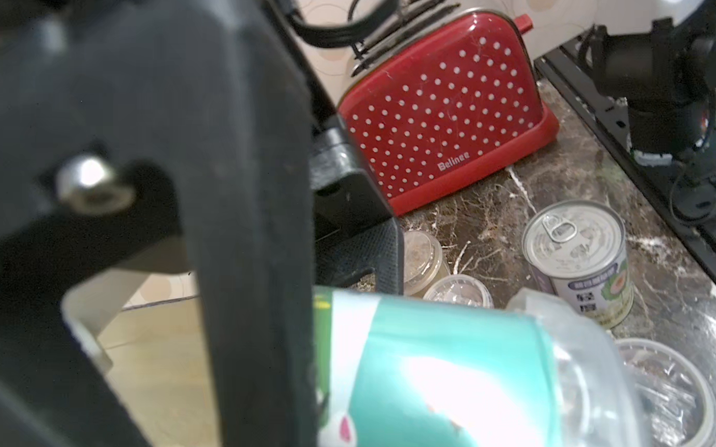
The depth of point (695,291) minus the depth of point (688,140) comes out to -0.046 metres.
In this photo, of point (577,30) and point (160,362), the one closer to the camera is point (160,362).
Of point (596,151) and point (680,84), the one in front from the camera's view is point (680,84).
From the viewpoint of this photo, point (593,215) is 0.263 metres away.
